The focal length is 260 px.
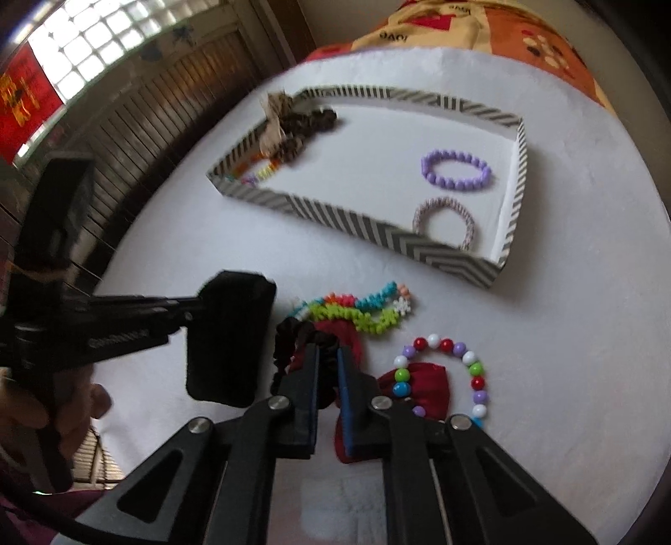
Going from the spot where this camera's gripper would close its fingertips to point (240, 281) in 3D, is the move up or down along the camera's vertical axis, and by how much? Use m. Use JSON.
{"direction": "up", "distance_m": 0.040}

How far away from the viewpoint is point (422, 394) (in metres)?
0.136

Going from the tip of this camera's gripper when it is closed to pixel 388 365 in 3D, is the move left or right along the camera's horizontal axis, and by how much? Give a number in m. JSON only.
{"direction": "right", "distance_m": 0.042}

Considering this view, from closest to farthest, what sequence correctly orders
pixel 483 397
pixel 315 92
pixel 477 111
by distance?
pixel 483 397 → pixel 477 111 → pixel 315 92

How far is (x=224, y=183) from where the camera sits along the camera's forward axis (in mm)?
272

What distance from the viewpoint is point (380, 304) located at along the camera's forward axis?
17.7 centimetres

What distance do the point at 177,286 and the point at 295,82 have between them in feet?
1.390

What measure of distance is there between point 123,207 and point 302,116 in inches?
17.04

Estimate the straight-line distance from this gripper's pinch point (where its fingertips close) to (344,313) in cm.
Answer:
4.7

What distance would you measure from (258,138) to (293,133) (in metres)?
0.058

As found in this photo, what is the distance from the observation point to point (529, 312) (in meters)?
0.143

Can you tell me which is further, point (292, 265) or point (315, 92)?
point (315, 92)

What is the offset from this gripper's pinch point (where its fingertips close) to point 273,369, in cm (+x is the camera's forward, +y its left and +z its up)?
(5.5, 3.9, -2.6)

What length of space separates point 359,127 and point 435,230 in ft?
0.617

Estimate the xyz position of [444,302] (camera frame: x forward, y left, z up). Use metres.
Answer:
(0.168, -0.086, -0.011)

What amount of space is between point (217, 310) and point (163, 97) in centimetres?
56.8

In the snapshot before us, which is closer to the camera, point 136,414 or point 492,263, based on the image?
point 492,263

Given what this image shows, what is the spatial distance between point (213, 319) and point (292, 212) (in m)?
0.129

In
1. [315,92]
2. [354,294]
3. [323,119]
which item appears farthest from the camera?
[315,92]

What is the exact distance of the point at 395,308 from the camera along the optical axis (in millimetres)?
173

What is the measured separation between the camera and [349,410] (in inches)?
2.78

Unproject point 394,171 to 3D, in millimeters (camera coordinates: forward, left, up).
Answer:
(233, -71, 116)

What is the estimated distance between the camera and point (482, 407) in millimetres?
125

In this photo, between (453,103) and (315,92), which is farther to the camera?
(315,92)

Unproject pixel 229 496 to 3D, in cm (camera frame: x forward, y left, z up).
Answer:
(3.7, 1.9, -4.3)

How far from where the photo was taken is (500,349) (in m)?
0.141

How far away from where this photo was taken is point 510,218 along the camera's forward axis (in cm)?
15.6
